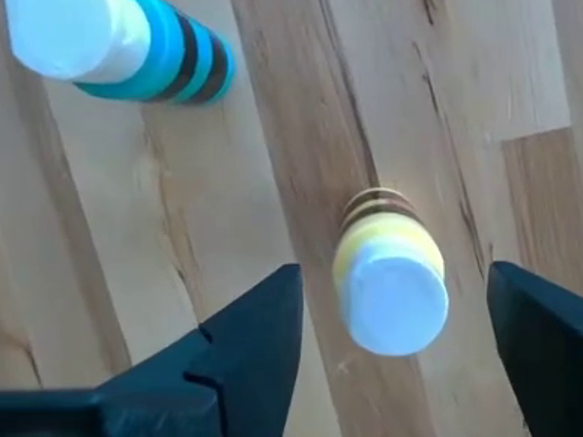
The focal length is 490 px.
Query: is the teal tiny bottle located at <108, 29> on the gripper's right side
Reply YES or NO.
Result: NO
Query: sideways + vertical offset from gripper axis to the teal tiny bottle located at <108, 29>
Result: In gripper coordinates, pointing the fingers straight at the teal tiny bottle located at <108, 29> calls for a shift of 2.7 in to the left and 2.1 in up.
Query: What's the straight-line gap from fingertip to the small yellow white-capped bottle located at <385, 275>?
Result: From the end effector fingertips to the small yellow white-capped bottle located at <385, 275> it is 0.4 in.
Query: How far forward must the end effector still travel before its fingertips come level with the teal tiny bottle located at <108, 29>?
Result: The gripper's remaining advance to be level with the teal tiny bottle located at <108, 29> is 0.8 in.
